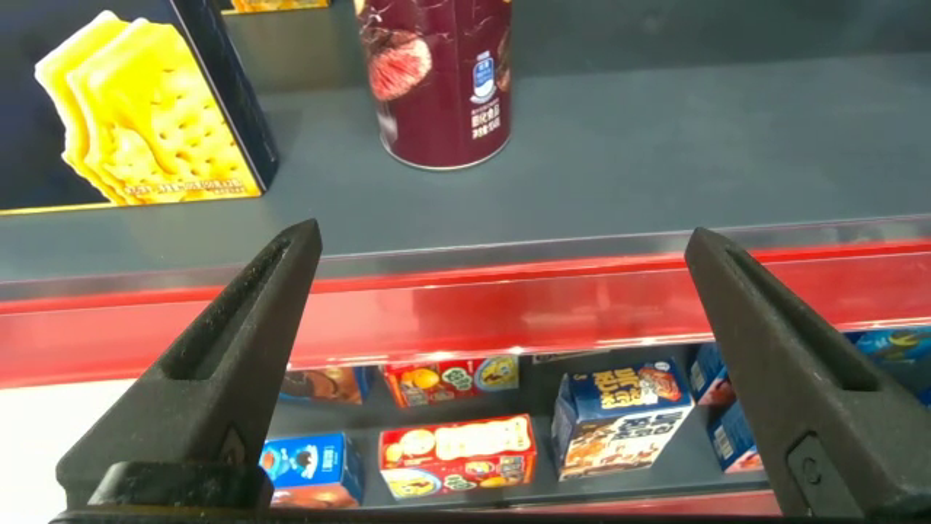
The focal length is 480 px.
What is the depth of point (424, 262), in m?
0.20
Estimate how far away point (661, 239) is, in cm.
20.1
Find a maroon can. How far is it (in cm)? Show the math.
Location: (435, 80)
Opposite edges: (370, 85), (511, 85)
Size in the image = 511 − 370 = 141 px
Physical size ≈ 6.4 cm
Distance from the camera = focal length × physical size / size in the image = 480 × 6.4 / 141 = 21.8 cm
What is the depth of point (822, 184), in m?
0.21
